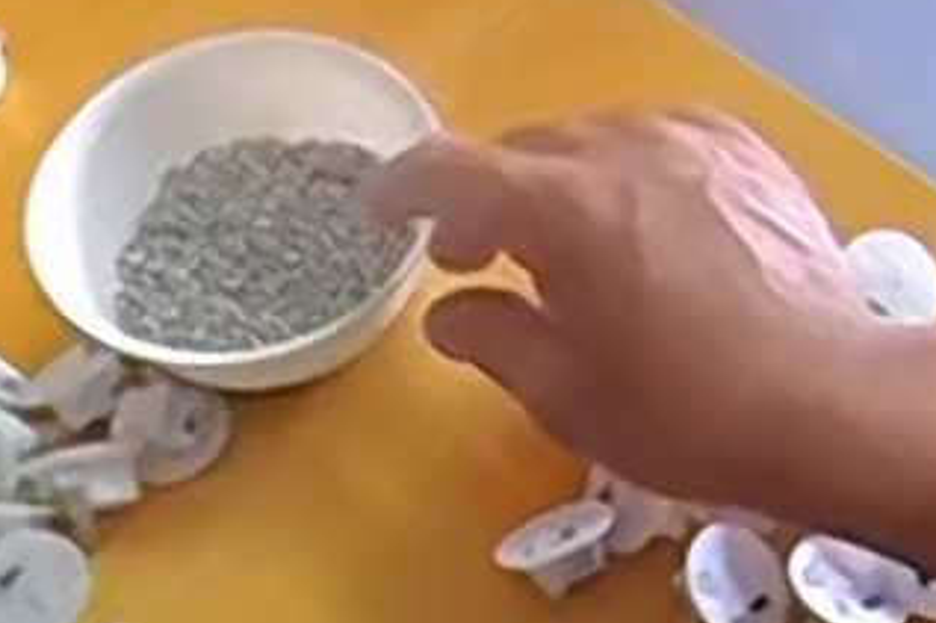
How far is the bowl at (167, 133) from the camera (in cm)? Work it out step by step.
Endpoints: (22, 230), (424, 232)
Real span ≈ 11.8 cm
Apparent span = sqrt((424 - 22)^2 + (232 - 230)^2) = 402 px
Focal length ≈ 2090 px
Distance = focal length * real span / apparent span = 2090 * 11.8 / 402 = 61.3 cm
